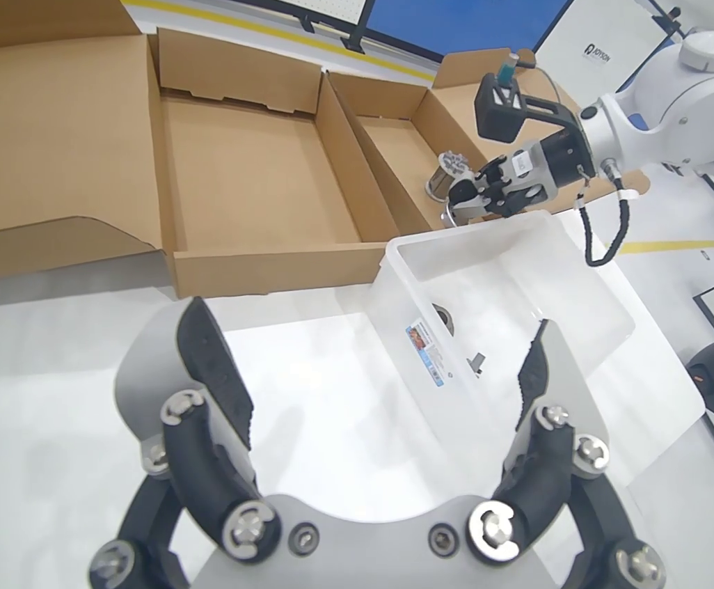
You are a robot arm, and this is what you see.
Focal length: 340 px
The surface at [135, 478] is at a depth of 229mm.
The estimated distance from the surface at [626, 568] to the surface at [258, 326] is 303mm.
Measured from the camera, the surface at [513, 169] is 351mm away.
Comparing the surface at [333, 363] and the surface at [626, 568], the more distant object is the surface at [333, 363].
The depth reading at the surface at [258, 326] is 321mm.
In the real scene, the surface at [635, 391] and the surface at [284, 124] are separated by 652mm, point to point.
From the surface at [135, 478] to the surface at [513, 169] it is 438mm.
